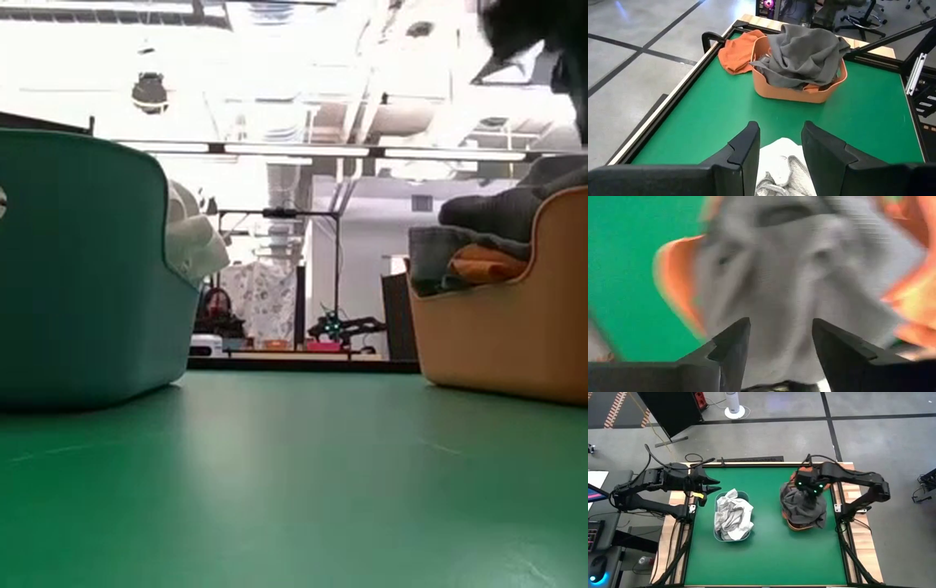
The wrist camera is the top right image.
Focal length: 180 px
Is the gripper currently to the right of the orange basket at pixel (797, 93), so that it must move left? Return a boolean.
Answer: false
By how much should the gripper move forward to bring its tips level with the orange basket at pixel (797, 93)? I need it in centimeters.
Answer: 40.9 cm
